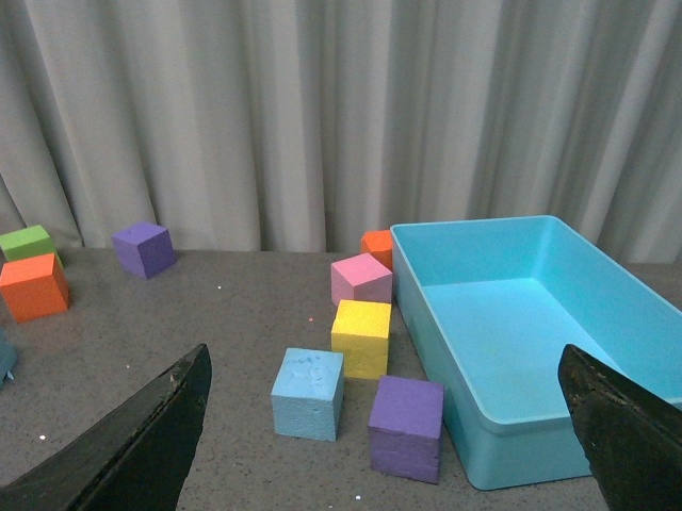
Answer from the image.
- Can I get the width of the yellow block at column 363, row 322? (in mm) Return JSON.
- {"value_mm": 58}
